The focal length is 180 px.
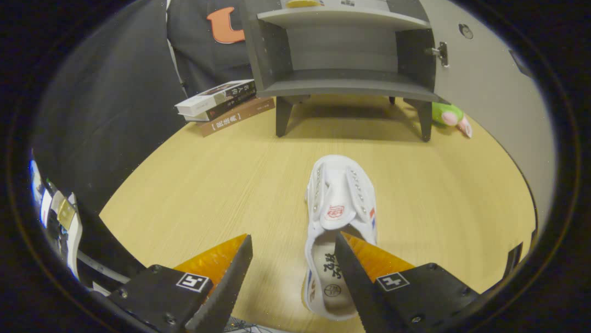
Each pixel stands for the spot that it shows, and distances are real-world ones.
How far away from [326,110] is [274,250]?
44.8 centimetres

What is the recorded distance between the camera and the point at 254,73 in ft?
0.919

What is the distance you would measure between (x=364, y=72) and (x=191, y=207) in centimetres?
50.9

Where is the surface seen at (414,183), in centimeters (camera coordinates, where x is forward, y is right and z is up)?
(22.6, 17.8, -2.8)

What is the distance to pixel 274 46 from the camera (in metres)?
0.322

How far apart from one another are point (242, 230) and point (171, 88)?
948mm

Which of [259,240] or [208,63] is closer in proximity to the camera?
[259,240]

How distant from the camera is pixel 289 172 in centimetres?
28.3

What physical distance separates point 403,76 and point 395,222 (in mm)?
419

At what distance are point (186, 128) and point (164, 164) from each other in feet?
0.853

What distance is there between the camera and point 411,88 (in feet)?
0.869

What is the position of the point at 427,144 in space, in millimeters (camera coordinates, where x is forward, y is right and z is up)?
(306, 280, 56)

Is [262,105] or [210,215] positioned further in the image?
[262,105]

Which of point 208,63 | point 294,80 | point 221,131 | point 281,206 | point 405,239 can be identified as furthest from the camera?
point 208,63

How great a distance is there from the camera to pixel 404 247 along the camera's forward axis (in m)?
0.155

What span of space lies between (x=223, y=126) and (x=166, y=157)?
0.641ft

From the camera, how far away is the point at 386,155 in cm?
29.4

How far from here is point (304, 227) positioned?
0.655 feet

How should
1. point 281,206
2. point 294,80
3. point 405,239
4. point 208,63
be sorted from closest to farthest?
1. point 405,239
2. point 281,206
3. point 294,80
4. point 208,63

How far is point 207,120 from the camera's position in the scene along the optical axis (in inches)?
17.64

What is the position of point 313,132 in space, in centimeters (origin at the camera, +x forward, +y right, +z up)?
(39.6, 4.0, 8.8)

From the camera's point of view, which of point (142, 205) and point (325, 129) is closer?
point (142, 205)

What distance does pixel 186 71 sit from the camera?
69.1 centimetres
